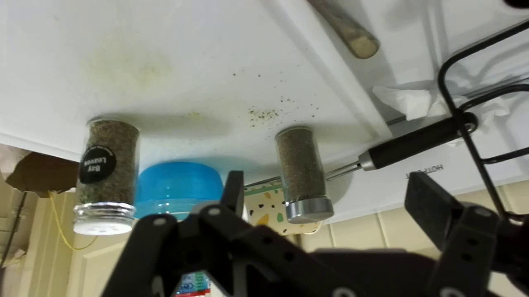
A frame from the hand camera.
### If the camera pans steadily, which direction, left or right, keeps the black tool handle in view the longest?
right

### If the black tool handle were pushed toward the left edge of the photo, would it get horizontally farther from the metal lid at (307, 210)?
no

